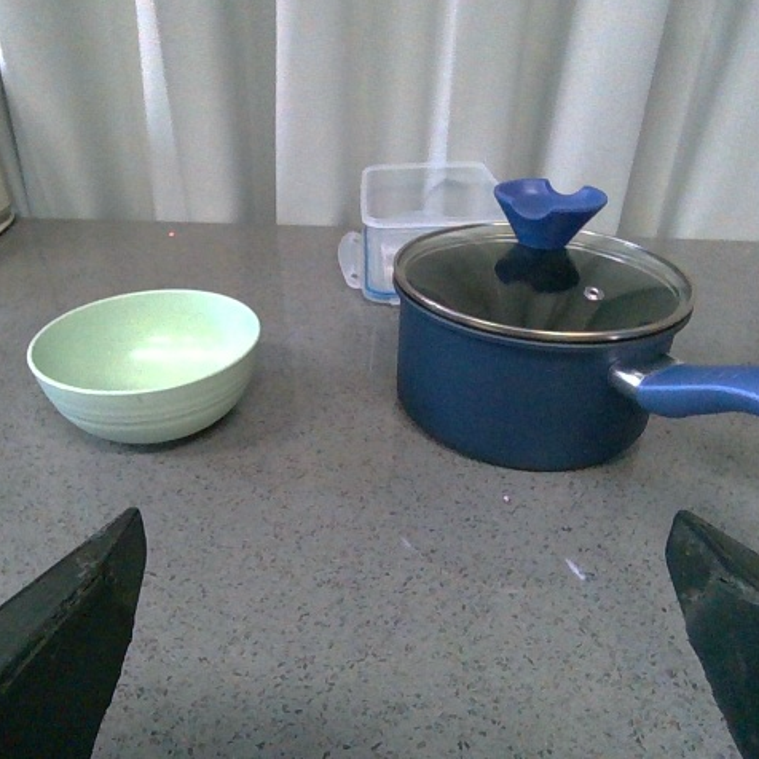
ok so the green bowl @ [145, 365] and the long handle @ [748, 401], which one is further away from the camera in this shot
the green bowl

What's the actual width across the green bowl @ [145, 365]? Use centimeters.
11.7 cm

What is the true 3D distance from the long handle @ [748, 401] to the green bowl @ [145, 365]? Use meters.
0.347 m

